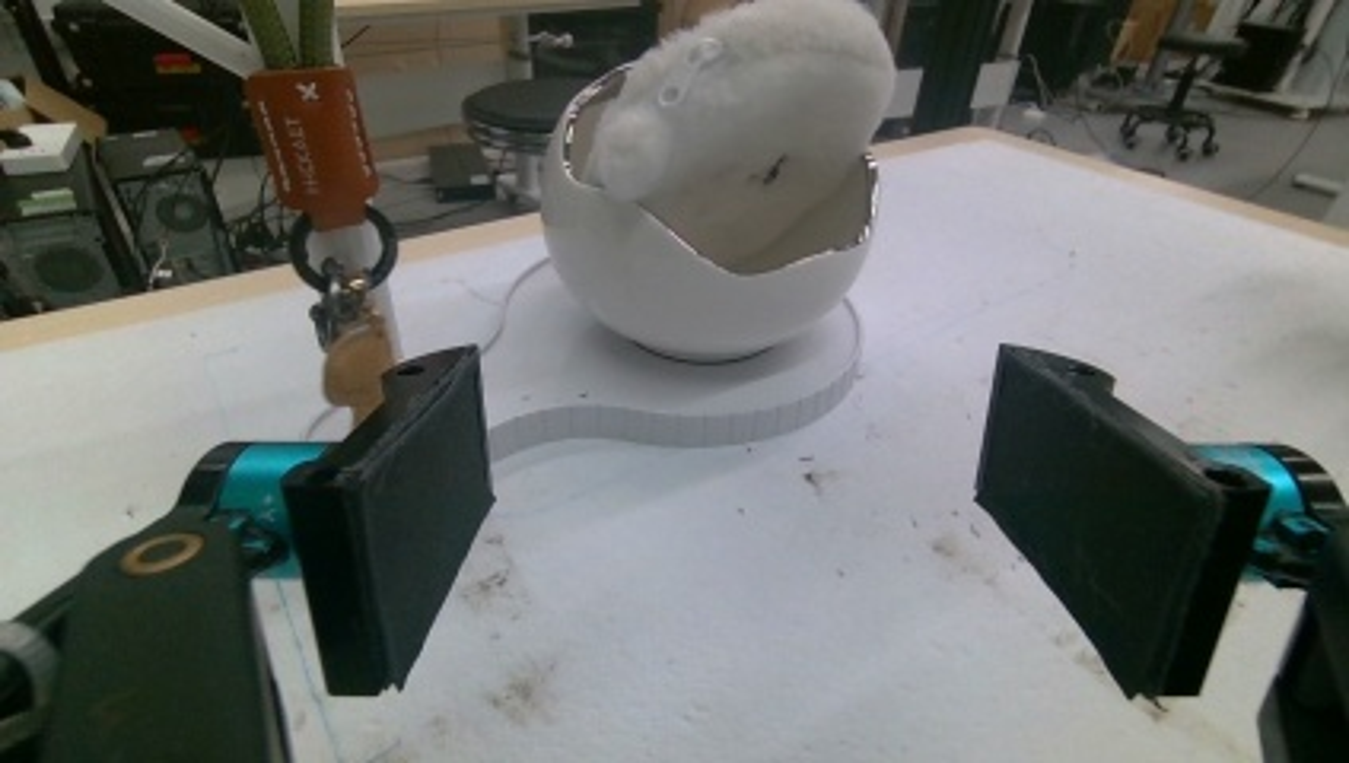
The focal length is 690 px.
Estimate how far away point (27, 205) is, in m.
1.078
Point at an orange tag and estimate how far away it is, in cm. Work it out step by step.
Position in the image: (300, 100)
Opposite edges: (296, 69), (334, 227)
Apparent span = √((334 - 296)² + (227 - 69)²) = 163 px
Physical span ≈ 4.1 cm
Depth = focal length · physical span / apparent span = 690 · 4.1 / 163 = 17.4 cm
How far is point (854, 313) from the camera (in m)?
0.335
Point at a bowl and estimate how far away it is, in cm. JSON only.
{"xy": [704, 313], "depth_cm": 24.9}
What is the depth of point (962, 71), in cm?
137.4
